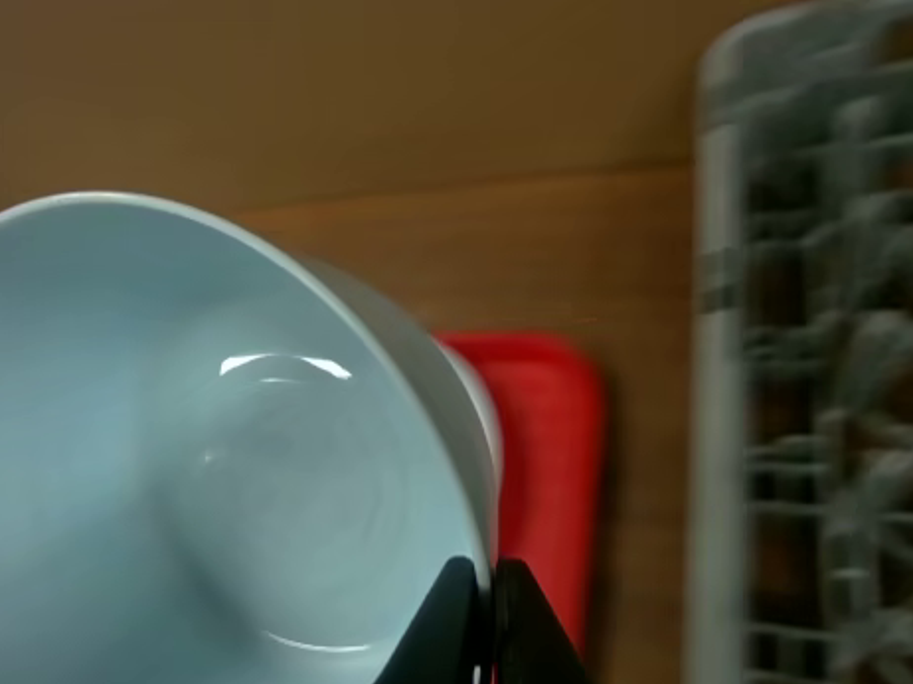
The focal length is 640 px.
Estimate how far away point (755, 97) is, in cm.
33.1
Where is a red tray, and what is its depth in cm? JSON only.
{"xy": [540, 380], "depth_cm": 37.1}
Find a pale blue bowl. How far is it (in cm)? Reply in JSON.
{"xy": [184, 479], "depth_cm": 14.7}
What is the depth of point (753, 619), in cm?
28.1
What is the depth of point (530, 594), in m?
0.08
